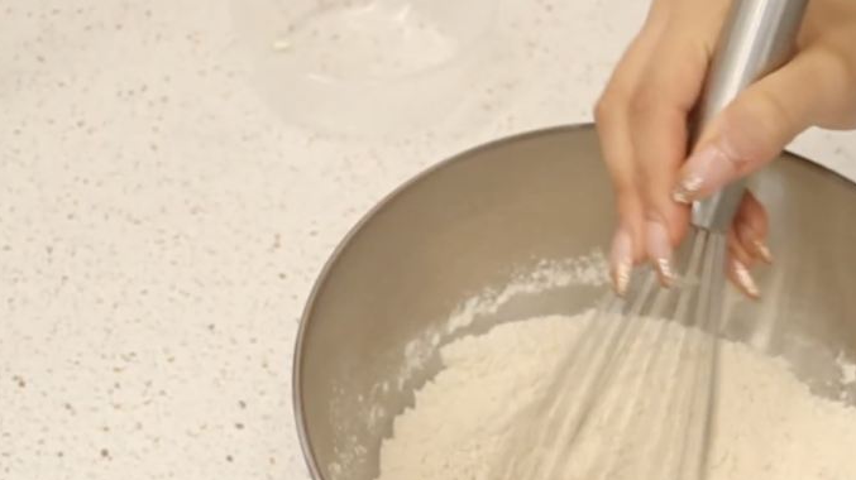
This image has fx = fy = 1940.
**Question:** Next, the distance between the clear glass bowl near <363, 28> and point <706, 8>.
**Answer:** ~0.24m

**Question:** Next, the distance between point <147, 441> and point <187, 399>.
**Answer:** ~0.02m

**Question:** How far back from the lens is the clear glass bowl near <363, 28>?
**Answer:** ~0.86m

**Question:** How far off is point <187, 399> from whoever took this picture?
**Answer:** ~0.71m

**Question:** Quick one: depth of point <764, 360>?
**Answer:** ~0.76m

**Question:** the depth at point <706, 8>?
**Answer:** ~0.67m

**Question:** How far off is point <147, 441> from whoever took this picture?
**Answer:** ~0.70m

